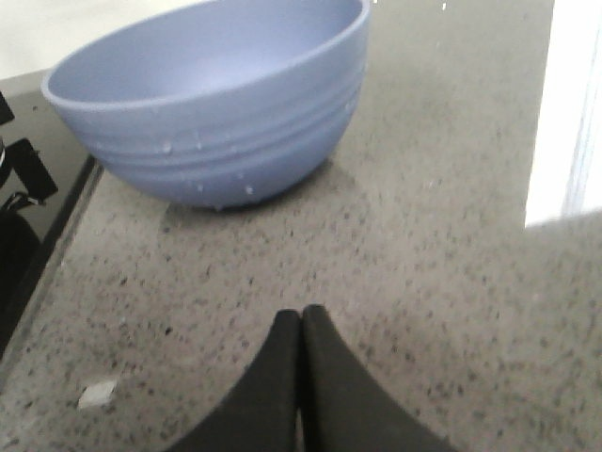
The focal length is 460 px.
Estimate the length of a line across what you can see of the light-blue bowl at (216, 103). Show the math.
Actual size ≈ 12.4 cm
Edge pixels: (51, 104), (356, 104)
Size in pixels = 356 − 51 = 305 px
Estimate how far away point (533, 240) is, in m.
0.178
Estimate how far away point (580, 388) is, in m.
0.130
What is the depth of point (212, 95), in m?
0.156
